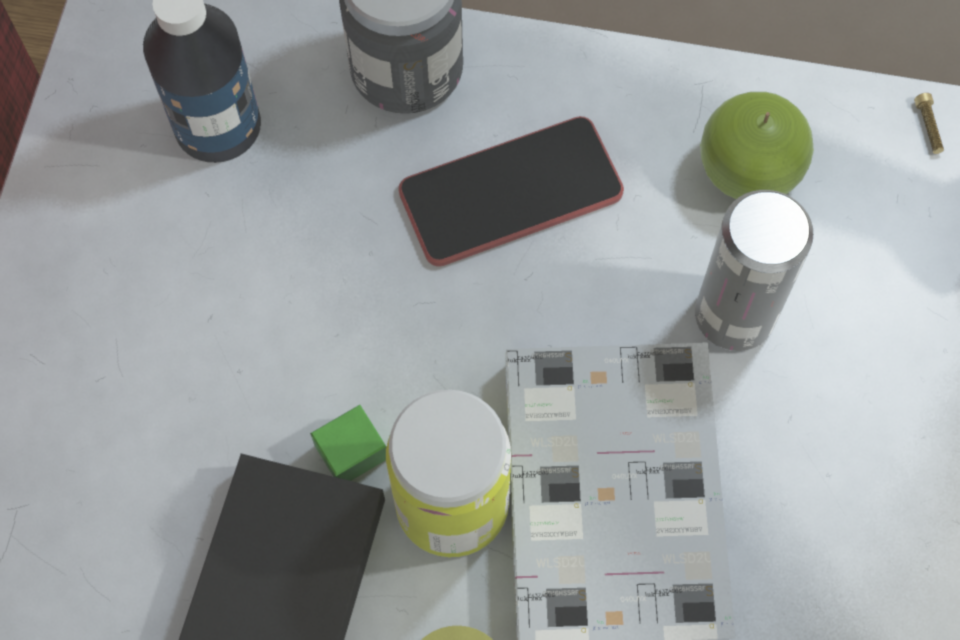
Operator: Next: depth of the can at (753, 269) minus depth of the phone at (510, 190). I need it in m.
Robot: -0.156m
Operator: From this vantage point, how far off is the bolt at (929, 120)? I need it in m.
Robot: 1.057m
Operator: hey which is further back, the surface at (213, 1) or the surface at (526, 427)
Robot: the surface at (213, 1)
